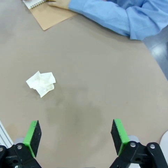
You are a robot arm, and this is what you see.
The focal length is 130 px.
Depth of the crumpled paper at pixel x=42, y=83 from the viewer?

0.364 meters, roughly.

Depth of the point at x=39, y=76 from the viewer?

0.364 meters, roughly.

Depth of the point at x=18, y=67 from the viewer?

0.389 meters, roughly.

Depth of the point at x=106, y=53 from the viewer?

0.421 meters, roughly.

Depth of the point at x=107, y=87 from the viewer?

0.404 meters, roughly.

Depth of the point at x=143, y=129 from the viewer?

0.394 meters, roughly.

